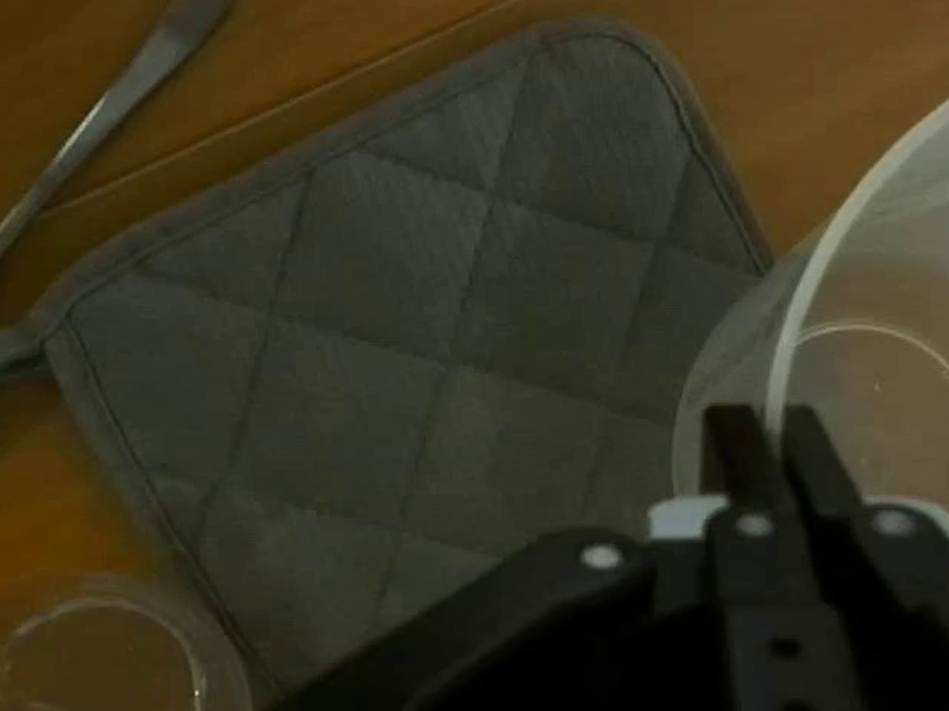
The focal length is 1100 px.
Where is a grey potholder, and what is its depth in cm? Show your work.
Position in the image: (396, 308)
Edges: (130, 506), (741, 201)
Apparent size = √((741 - 130)² + (506 - 201)²) = 683 px
Actual size ≈ 20.7 cm
Depth = focal length · actual size / apparent size = 1100 · 20.7 / 683 = 33.3 cm
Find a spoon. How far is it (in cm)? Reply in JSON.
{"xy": [33, 205], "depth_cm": 31.2}
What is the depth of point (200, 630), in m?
0.32
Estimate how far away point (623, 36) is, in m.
0.34
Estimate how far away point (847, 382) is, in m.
0.26
